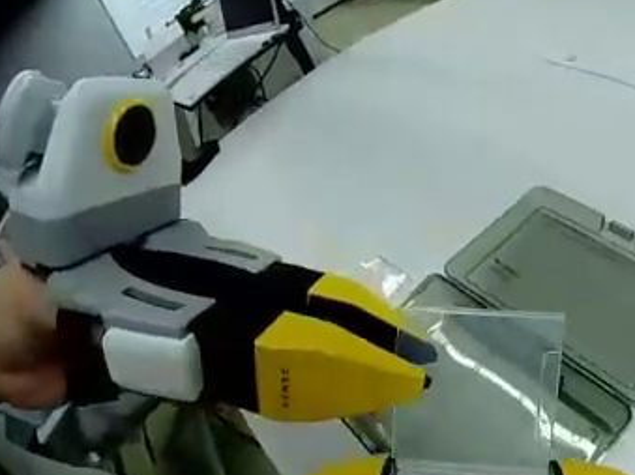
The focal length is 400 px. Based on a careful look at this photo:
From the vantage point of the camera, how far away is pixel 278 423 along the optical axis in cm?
30.3

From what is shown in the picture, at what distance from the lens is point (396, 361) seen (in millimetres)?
105

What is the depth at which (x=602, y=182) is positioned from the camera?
11.31 inches

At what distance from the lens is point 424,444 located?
0.106 m

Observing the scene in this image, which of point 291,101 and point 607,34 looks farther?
point 291,101

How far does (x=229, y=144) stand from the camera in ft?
2.382

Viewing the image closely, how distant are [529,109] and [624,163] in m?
0.146

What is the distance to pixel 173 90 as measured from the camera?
2.966 feet

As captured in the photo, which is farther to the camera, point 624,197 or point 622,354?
point 624,197

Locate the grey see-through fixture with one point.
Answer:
(596, 270)

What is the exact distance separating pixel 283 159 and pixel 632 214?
17.87 inches

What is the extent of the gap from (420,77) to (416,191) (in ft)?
0.886

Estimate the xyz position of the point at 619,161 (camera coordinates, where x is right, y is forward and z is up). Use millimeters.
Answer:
(278, 292, 84)

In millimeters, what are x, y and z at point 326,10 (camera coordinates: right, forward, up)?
(-114, 4200, 2698)

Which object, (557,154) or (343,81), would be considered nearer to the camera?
(557,154)

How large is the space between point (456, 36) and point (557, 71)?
25.9cm

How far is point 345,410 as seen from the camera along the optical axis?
0.105m

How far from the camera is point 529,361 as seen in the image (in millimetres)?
101

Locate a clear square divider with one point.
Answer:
(474, 382)
